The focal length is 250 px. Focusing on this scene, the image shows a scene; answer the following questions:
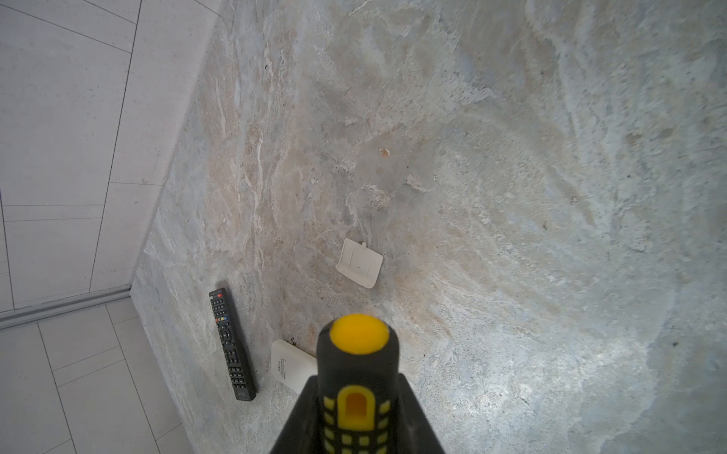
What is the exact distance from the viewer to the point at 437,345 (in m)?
0.242

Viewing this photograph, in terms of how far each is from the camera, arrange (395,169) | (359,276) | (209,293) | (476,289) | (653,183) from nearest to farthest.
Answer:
(653,183), (476,289), (395,169), (359,276), (209,293)

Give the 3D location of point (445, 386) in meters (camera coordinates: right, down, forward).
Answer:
(0.091, 0.126, 0.243)

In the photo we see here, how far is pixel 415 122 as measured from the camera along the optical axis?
0.225 meters

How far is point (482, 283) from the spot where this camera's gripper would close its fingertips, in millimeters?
164

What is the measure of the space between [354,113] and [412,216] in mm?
114

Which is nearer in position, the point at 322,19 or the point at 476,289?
the point at 476,289

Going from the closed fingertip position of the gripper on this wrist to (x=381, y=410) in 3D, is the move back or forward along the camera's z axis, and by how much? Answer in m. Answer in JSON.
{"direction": "back", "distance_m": 0.022}

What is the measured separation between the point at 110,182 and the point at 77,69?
0.655ft

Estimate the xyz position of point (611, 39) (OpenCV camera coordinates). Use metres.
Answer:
(0.158, -0.117, 0.156)

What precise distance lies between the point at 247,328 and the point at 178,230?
244mm

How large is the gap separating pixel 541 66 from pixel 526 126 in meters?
0.036

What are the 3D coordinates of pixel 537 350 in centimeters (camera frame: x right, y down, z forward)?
(14.6, 7.7, 19.9)

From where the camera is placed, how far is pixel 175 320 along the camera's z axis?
22.15 inches

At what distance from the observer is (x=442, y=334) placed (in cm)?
23.8

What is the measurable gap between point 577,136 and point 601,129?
11 mm

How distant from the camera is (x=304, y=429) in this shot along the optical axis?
66mm

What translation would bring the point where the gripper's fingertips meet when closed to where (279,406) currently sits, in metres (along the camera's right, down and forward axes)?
(-0.109, 0.184, 0.302)

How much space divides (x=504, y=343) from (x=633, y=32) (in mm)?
206

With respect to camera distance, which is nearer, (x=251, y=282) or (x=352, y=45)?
(x=352, y=45)

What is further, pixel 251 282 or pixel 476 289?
pixel 251 282

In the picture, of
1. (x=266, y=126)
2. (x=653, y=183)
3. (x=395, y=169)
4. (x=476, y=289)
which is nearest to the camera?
(x=653, y=183)

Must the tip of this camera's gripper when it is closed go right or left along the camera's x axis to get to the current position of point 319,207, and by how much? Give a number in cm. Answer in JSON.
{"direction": "left", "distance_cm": 3.6}

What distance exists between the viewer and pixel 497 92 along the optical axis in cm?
19.0

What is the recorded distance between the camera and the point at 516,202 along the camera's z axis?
7.59 inches

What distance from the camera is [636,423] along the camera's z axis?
17.3cm

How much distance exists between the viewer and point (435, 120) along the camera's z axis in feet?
0.707
